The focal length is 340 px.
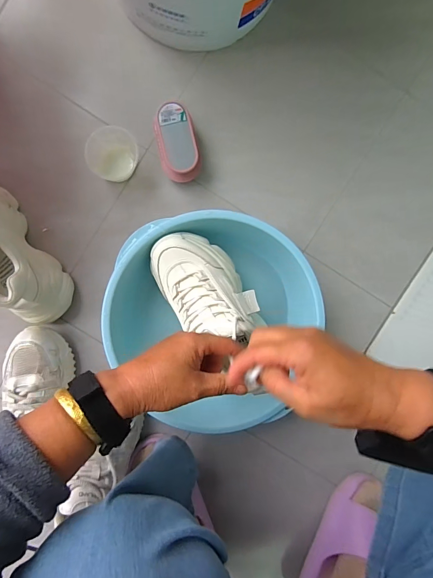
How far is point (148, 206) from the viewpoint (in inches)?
20.87

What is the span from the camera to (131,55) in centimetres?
52.4

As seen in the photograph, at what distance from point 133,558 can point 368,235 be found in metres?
0.532

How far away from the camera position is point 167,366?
11.37 inches

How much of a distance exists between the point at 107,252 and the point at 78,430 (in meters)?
0.330

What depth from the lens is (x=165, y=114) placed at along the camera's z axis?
1.560 feet

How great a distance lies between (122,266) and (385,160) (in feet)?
1.490

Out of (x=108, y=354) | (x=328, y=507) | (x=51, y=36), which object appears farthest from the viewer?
(x=328, y=507)

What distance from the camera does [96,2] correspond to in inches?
20.37

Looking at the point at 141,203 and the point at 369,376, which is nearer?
the point at 369,376

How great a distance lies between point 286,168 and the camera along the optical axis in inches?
22.24

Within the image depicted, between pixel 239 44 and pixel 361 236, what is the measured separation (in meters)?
0.362

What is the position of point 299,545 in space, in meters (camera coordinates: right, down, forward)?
(0.140, 0.439, 0.592)

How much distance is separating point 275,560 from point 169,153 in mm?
688

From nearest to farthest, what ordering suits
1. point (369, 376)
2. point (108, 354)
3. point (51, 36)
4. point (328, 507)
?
point (369, 376)
point (108, 354)
point (51, 36)
point (328, 507)

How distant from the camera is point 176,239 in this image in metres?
0.444

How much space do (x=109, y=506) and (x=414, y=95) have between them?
0.688 m

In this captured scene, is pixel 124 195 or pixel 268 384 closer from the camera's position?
pixel 268 384

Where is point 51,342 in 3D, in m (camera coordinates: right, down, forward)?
(-0.240, 0.077, 0.467)

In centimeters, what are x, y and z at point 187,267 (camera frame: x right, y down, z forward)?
(-3.9, -2.8, 44.1)

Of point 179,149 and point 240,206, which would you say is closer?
point 179,149

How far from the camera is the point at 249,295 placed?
466mm

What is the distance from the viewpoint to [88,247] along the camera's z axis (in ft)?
1.699
